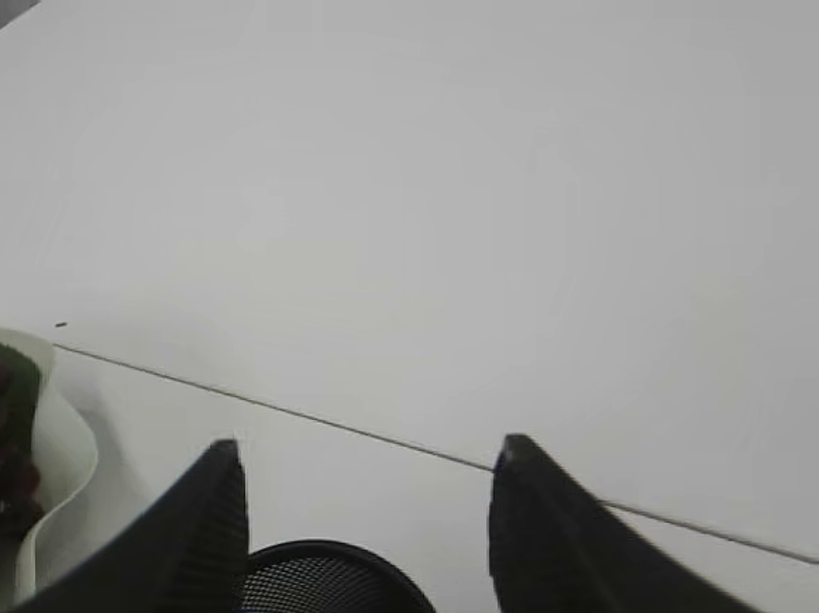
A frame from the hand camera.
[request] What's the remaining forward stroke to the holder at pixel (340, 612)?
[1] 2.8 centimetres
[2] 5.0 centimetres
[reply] [2] 5.0 centimetres
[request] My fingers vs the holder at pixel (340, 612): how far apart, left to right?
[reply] left: 0.6 centimetres
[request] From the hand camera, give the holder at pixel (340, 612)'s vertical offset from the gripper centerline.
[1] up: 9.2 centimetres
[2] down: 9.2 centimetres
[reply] [2] down: 9.2 centimetres
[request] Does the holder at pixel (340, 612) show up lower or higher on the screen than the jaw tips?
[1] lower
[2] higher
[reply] [1] lower
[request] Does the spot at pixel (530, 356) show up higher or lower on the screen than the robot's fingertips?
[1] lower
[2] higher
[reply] [2] higher
